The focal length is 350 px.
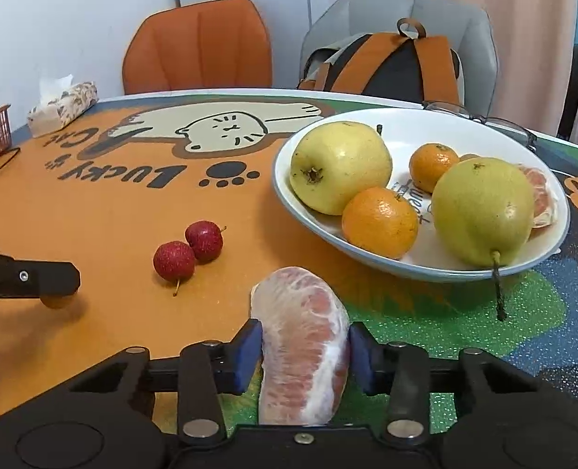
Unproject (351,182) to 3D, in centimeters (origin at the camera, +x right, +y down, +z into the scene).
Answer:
(3.5, -3.0, 19.5)

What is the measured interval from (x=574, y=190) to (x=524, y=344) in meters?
0.21

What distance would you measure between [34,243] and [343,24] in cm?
79.1

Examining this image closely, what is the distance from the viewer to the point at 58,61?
71.1cm

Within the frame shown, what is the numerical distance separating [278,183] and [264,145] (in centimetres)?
14.9

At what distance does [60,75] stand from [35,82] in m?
0.09

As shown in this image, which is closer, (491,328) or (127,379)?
(127,379)

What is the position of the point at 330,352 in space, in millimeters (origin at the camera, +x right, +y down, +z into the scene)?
(14, 41, 116)

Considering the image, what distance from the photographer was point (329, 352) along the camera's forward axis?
4.58 inches

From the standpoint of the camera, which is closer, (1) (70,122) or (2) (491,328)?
(2) (491,328)

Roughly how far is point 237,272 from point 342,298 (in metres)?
0.07

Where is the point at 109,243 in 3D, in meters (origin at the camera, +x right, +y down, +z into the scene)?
(-0.141, 0.006, 0.248)

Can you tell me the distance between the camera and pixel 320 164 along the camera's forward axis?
0.20 metres

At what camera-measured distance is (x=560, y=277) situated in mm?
180

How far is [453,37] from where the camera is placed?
23.83 inches

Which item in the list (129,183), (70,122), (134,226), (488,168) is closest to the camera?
(488,168)

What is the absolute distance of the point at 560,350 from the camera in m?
0.14

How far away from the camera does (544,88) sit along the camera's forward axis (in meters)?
1.07

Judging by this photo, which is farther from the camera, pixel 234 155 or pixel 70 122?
pixel 70 122

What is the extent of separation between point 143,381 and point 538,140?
0.45 metres

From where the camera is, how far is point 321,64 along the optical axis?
2.309ft

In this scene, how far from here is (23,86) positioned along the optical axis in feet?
2.09

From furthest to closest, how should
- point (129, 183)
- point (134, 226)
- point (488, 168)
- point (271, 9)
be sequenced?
point (271, 9)
point (129, 183)
point (134, 226)
point (488, 168)
